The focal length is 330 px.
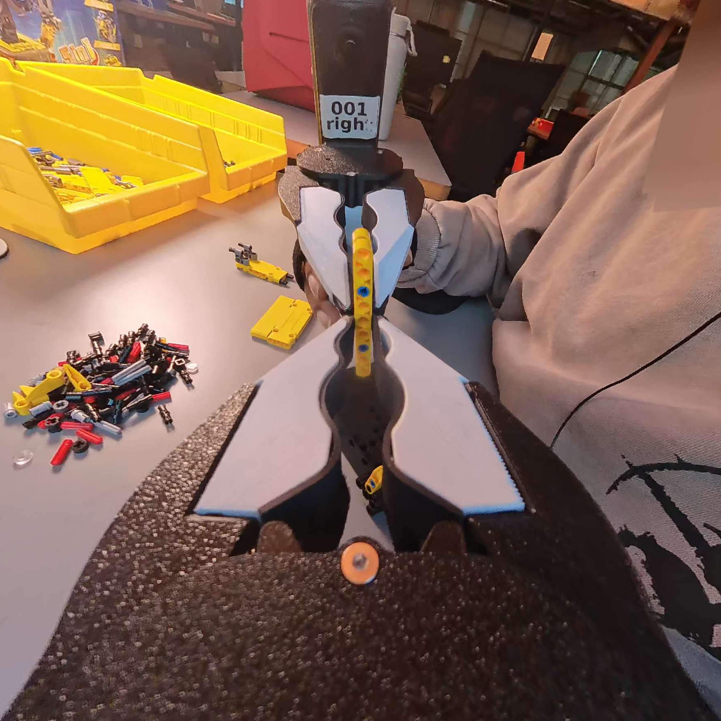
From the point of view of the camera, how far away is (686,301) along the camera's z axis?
183 millimetres

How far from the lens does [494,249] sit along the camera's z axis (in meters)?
0.40

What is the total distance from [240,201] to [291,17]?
64.2 cm

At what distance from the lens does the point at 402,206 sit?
0.20m

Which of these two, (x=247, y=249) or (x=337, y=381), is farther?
(x=247, y=249)

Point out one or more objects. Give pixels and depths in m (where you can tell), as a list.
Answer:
- printed kit box (41,9): 0.451 m
- flat yellow plate (282,321): 0.328 m
- grey table (105,293): 0.312 m
- small yellow connector (375,476)
- yellow holed beam (362,260): 0.126 m

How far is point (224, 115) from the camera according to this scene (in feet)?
1.96

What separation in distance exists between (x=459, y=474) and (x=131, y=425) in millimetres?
235

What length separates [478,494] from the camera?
0.218 feet

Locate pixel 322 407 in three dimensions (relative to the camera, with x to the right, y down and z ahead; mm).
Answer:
(-10, 12, 88)

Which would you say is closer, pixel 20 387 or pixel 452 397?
pixel 452 397

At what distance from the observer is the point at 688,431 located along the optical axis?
6.50 inches

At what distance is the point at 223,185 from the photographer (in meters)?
0.47

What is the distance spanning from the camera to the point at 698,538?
158 mm

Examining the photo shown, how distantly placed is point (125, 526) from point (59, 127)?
64.6 cm

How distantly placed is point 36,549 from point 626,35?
25.328ft

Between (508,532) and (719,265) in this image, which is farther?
(719,265)

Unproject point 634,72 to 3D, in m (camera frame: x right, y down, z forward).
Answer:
(4.150, -4.352, 4.771)
